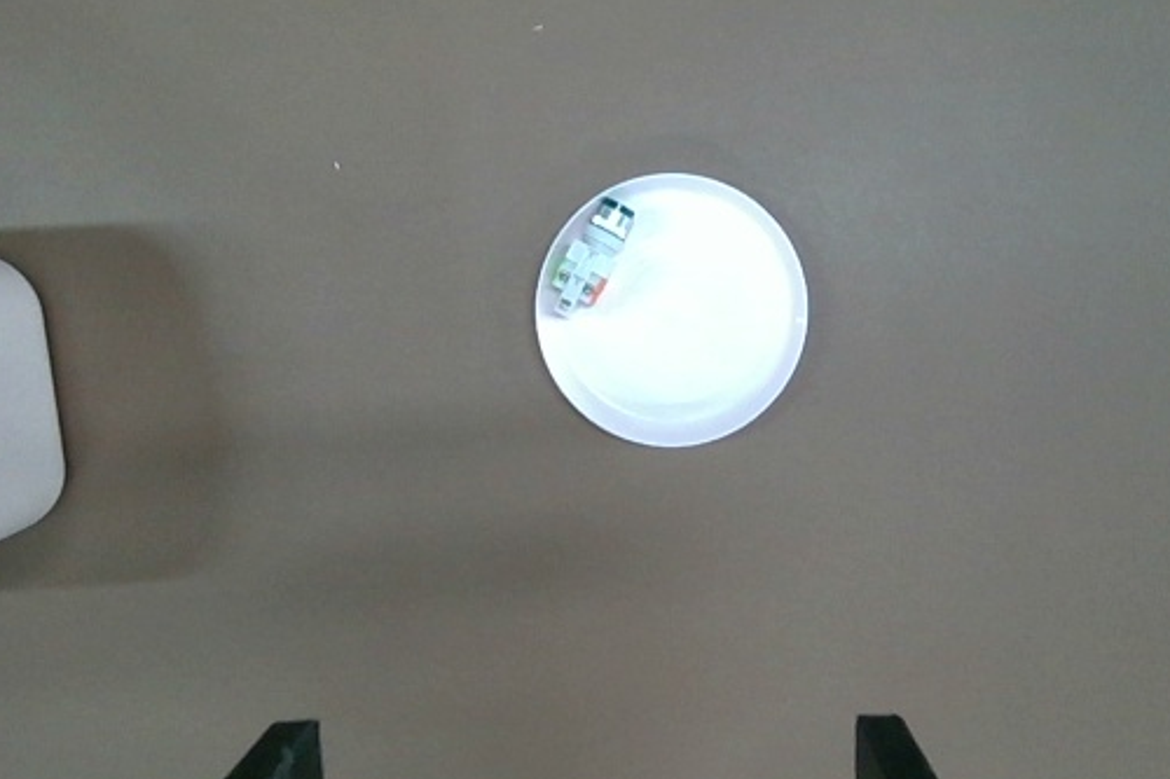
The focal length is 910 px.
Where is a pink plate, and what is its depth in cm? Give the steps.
Location: (703, 342)
Opposite edges: (534, 311), (808, 311)
Size in the image = 808 - 534 = 274 px
Real size: about 18.6 cm
Depth = focal length * real size / size in the image = 910 * 18.6 / 274 = 61.8 cm
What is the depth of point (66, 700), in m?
0.67
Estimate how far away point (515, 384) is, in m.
0.64
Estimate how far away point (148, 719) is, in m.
0.68
